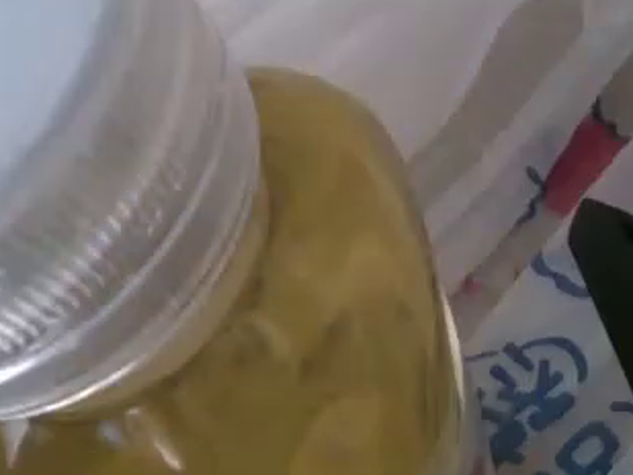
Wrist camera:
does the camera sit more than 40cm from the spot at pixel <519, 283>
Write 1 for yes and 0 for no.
0
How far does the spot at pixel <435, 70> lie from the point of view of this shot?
21.0cm.
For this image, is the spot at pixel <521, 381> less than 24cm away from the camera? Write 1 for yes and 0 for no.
1
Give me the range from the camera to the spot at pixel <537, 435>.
18.2cm.
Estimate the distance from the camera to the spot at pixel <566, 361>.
18.9cm.
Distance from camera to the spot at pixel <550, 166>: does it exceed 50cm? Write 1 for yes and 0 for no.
0
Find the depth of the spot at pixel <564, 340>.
19.2cm.
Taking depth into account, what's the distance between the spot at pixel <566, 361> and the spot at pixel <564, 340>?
0.6cm.
